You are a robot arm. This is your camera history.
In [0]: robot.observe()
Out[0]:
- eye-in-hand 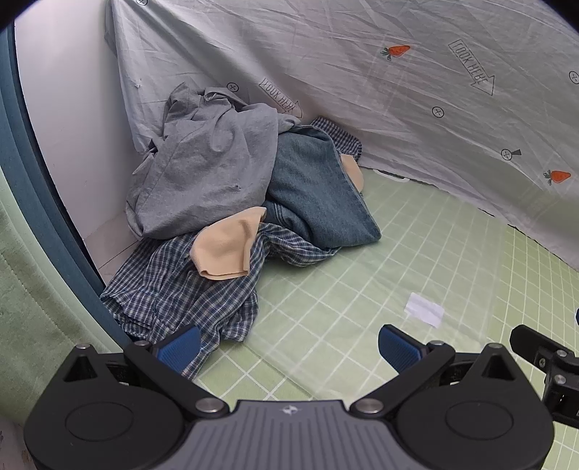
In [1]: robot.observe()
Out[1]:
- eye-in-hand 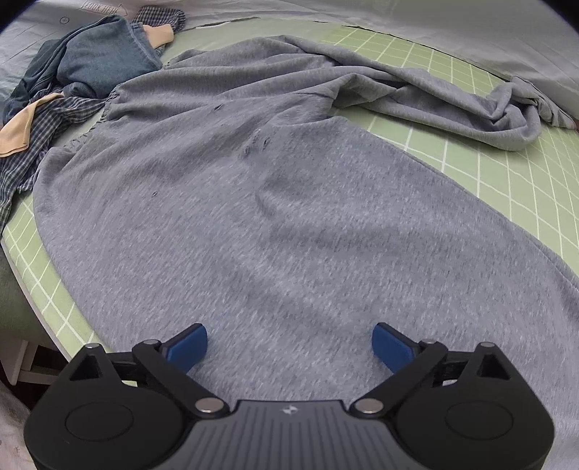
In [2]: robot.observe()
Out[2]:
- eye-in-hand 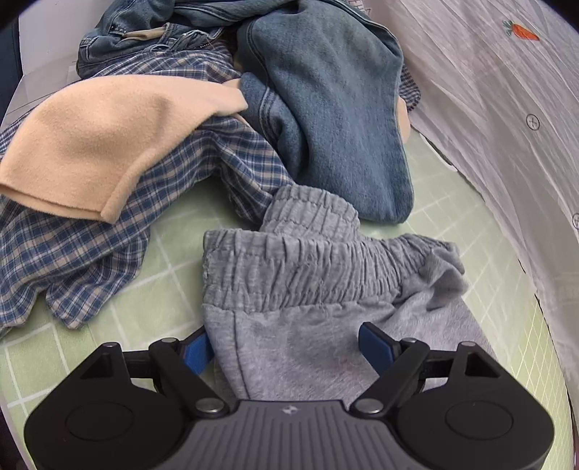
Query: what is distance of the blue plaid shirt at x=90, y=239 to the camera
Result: 0.119m
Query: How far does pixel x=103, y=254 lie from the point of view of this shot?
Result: 0.126m
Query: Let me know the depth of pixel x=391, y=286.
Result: 0.176m
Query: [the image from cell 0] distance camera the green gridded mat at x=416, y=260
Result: 0.413m
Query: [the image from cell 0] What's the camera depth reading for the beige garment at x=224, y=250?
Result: 0.300m
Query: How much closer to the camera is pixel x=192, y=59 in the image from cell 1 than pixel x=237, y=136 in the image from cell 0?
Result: 0.130m
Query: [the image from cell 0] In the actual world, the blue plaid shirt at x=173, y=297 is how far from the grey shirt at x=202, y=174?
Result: 0.215m
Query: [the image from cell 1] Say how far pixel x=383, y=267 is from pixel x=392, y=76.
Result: 0.210m
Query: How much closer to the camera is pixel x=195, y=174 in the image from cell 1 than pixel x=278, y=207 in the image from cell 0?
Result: 0.204m
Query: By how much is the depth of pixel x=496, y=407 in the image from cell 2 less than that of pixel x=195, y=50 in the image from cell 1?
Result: 0.251m
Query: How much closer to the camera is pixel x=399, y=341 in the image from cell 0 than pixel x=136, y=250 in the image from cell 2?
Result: 0.040m
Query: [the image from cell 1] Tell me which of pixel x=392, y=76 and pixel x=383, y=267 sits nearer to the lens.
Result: pixel x=383, y=267
